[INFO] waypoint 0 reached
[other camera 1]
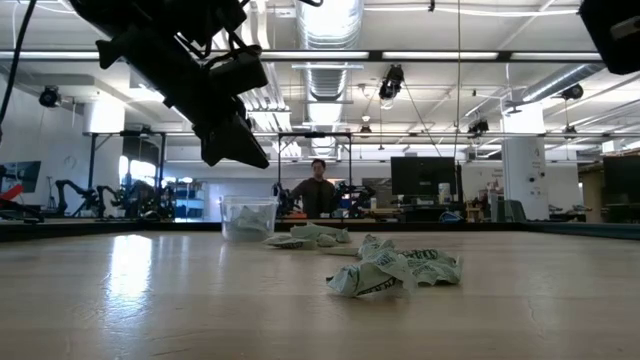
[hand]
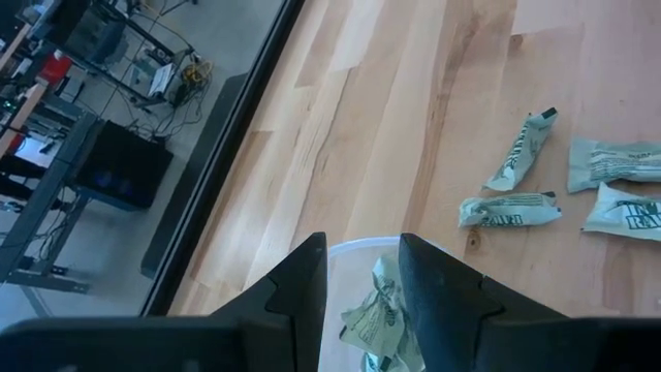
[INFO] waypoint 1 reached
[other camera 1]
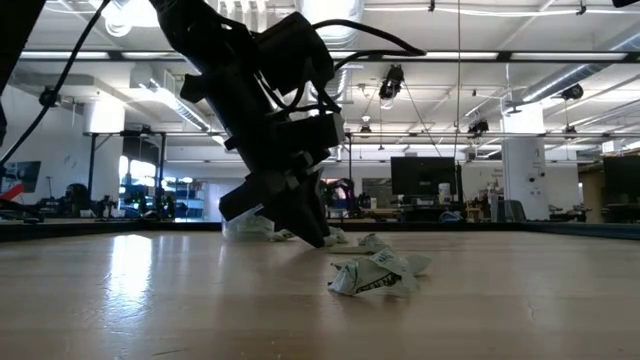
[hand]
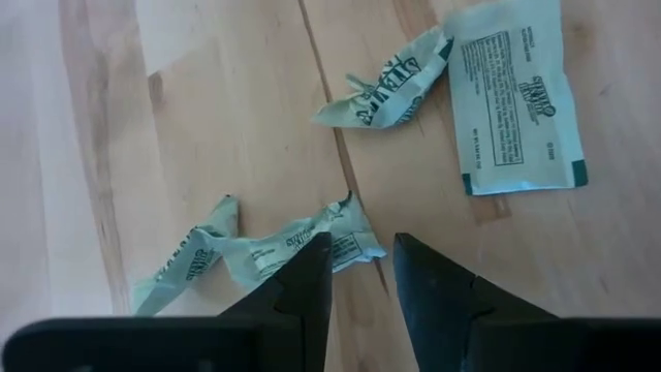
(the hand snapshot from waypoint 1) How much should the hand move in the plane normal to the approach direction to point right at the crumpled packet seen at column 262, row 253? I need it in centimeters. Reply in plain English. Needs 3.5 centimetres left and 0.7 centimetres down to point at the crumpled packet seen at column 262, row 253.
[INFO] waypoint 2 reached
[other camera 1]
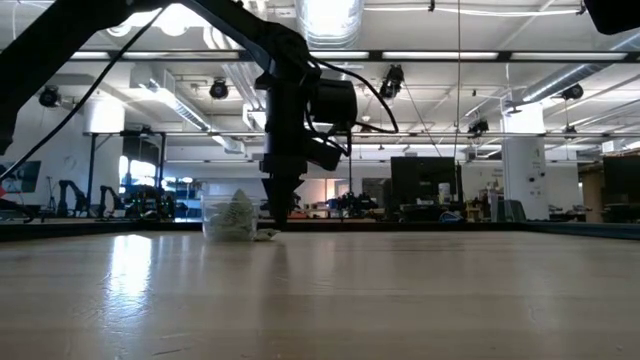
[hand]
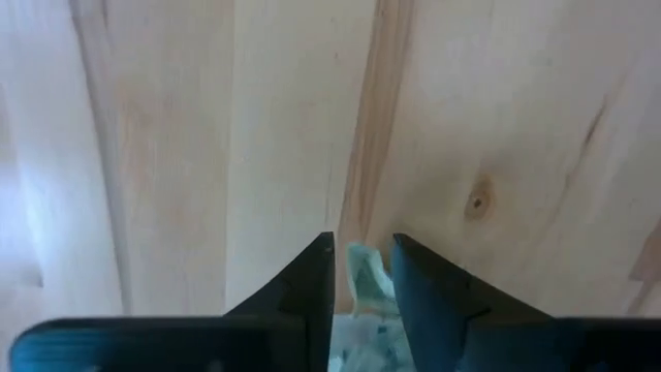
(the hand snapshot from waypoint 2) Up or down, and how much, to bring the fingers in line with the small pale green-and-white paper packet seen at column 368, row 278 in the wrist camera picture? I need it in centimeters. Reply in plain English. 2.2 centimetres down in the tool frame.
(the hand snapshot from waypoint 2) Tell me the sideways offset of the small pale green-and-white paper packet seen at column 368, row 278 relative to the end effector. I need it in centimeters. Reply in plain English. 0.3 centimetres right.
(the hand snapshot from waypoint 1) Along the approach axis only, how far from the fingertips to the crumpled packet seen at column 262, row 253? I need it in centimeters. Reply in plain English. I'd say 0.7 centimetres.
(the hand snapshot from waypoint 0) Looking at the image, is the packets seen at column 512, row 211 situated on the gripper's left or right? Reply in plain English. Right.
